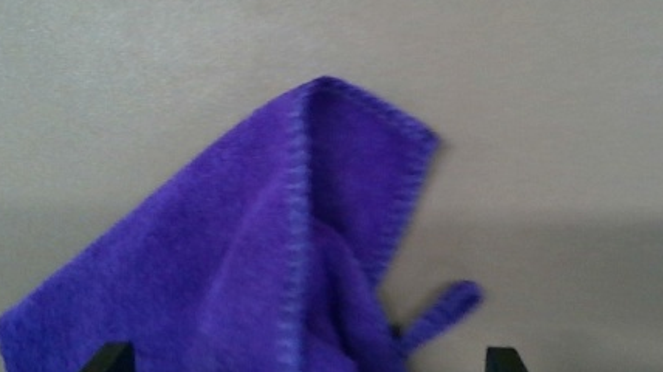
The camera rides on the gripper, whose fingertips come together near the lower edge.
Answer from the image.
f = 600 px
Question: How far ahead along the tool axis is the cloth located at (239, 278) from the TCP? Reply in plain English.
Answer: In the pointing direction, the distance still to close between the jaws and the cloth located at (239, 278) is 0.5in.

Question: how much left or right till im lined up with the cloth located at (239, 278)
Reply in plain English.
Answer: The arm's lateral step to align the jaws with the cloth located at (239, 278) is 0.9in left.

